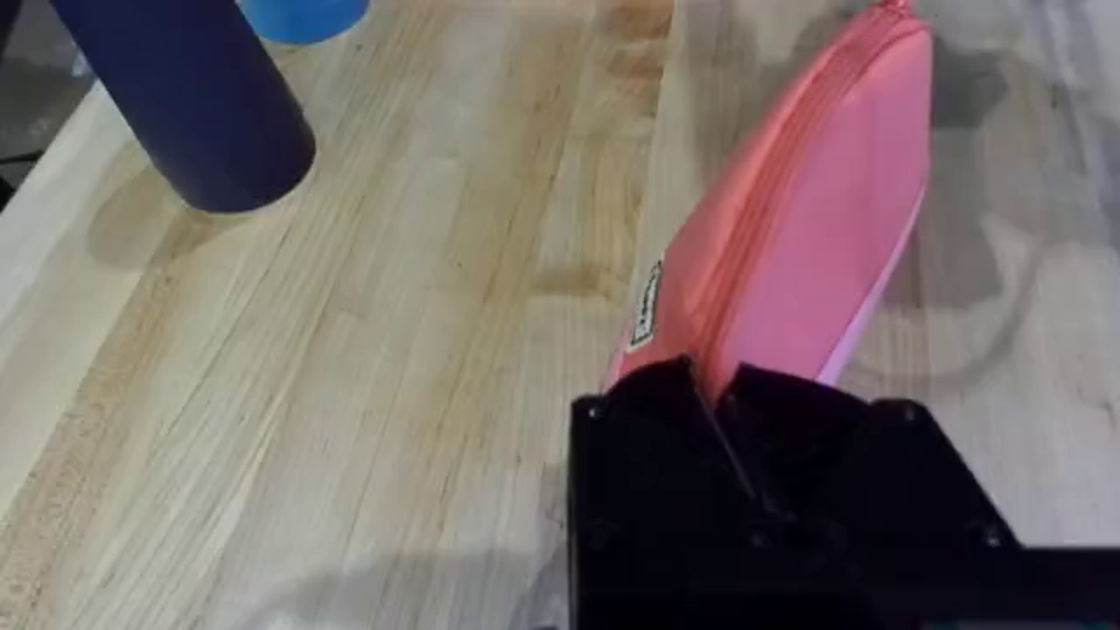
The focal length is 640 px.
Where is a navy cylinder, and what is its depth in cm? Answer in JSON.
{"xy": [193, 97], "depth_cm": 26.9}
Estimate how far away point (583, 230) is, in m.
0.316
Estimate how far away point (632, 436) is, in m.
0.138
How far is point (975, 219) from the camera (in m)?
0.319
